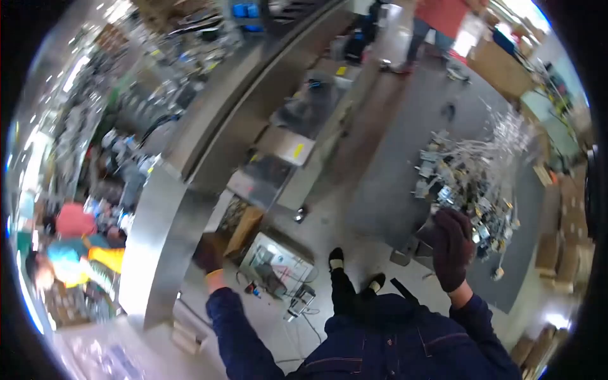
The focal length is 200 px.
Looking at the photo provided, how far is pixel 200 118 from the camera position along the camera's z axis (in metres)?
0.329

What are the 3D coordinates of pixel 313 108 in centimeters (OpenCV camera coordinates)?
(3.4, -34.8, 73.5)

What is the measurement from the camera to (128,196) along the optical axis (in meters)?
0.515

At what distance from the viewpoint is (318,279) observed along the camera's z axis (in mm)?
1213

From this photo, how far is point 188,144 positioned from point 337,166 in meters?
1.018

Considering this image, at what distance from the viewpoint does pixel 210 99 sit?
1.082 ft

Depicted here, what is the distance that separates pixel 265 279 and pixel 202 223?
841 millimetres

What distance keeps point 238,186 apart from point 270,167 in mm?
143

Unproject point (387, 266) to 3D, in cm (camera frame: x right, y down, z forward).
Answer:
(58.0, 51.6, 122.4)

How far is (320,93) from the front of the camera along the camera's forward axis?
0.700 metres

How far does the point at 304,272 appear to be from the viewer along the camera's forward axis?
1.161 metres

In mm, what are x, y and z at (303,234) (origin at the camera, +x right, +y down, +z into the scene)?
(-10, 274, 1303)

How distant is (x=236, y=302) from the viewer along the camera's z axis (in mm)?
413

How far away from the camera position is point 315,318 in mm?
1233

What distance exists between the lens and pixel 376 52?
4.889 feet

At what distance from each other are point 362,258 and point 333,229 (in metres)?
0.296
